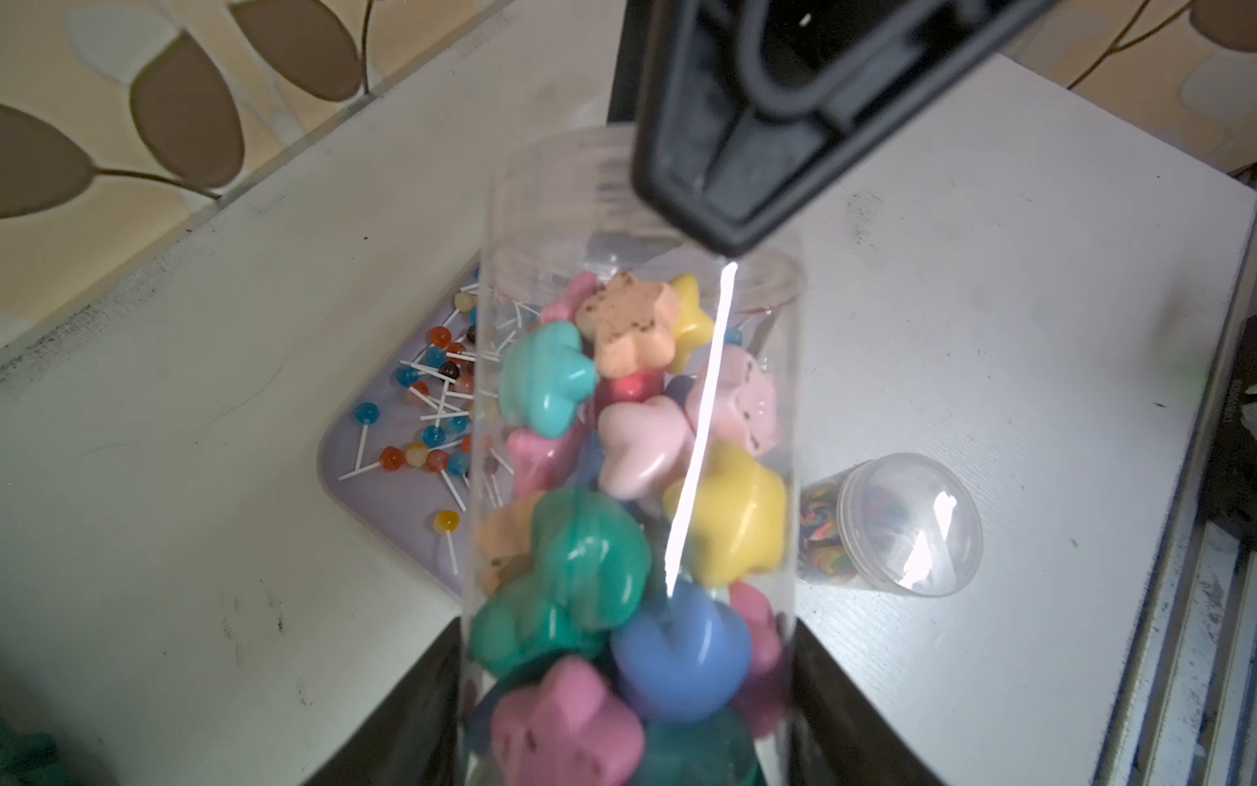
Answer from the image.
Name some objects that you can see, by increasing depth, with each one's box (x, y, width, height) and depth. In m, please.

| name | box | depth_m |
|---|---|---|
| small clear container | [799, 453, 184, 144] | 0.184 |
| purple tray | [318, 259, 159, 339] | 0.287 |

